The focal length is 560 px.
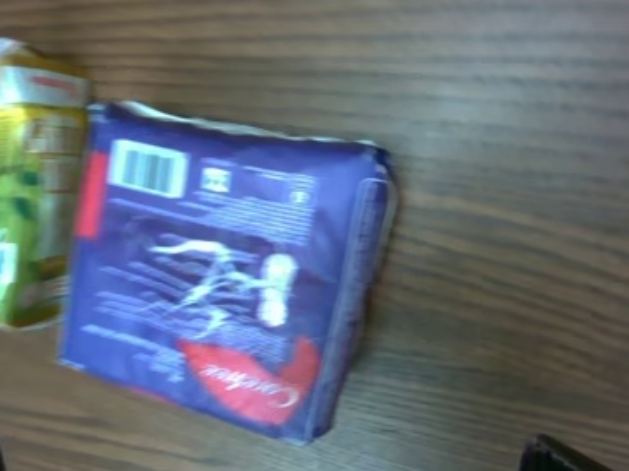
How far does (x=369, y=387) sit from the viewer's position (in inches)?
10.76

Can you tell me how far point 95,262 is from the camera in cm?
23.3

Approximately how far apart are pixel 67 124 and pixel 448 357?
8.47 inches

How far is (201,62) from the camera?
0.274 metres

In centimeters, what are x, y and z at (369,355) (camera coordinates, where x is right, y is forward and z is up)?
(2.6, 27.1, -5.8)

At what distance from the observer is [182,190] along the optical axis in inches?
8.66

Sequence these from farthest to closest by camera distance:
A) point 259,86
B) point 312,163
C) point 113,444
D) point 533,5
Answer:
point 113,444 > point 259,86 > point 533,5 > point 312,163

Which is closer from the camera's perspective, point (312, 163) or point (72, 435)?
point (312, 163)

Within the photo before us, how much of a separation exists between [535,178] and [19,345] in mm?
297

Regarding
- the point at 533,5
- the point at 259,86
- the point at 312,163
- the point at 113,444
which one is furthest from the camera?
the point at 113,444

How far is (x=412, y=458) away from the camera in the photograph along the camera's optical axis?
10.72 inches

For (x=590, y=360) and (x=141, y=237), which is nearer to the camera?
(x=141, y=237)

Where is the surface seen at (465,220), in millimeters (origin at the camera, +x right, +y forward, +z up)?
(66, 255, 7)

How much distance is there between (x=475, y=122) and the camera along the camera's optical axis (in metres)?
0.250

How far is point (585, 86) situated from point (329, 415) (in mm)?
169

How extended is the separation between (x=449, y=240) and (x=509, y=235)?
2.5 cm

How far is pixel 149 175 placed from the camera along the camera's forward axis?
0.730ft

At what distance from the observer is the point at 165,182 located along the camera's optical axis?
0.221 metres

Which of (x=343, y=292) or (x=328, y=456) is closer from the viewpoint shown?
(x=343, y=292)

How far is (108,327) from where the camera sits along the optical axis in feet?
0.772

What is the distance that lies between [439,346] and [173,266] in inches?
5.05

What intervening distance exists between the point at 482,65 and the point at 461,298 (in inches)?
3.99

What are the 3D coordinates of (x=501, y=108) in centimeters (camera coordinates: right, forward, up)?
(7.8, 24.7, 5.4)
